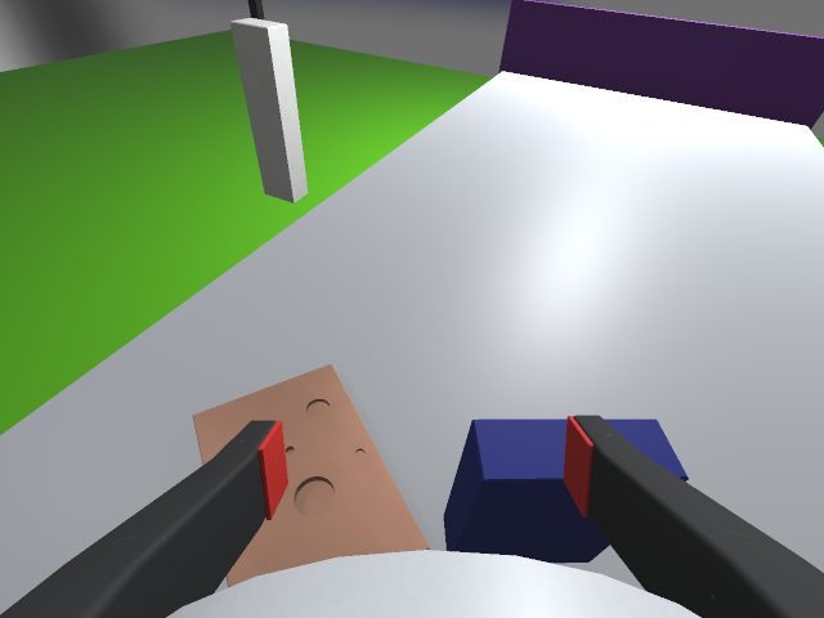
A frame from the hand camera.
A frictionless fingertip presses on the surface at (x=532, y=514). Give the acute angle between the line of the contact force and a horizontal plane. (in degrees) about 0°
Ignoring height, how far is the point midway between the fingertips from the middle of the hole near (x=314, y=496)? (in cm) about 9.3 cm
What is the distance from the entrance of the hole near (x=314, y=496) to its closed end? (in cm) about 0.8 cm
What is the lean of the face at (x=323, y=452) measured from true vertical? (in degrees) about 90°
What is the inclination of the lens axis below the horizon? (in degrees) about 43°
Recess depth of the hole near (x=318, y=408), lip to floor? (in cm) about 0.4 cm
